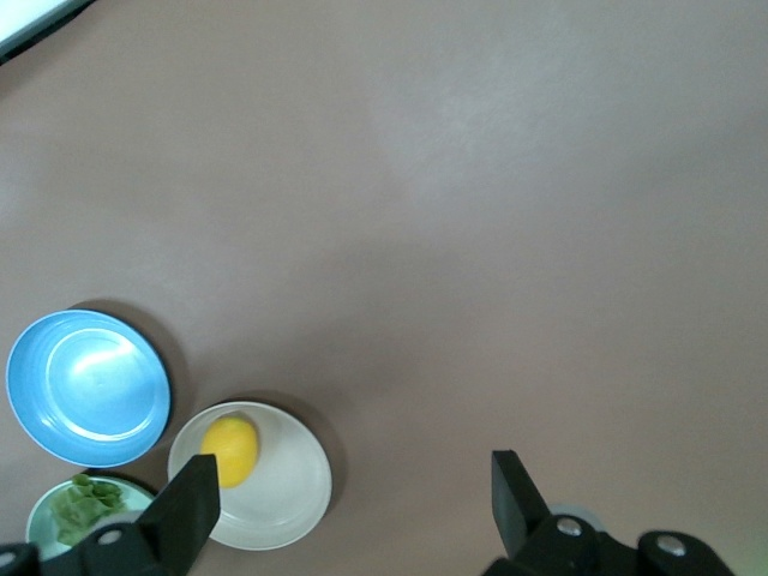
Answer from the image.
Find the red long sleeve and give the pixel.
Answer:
I can't find the red long sleeve in this picture.
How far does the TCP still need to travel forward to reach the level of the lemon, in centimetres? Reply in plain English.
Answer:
It's 33.0 cm.
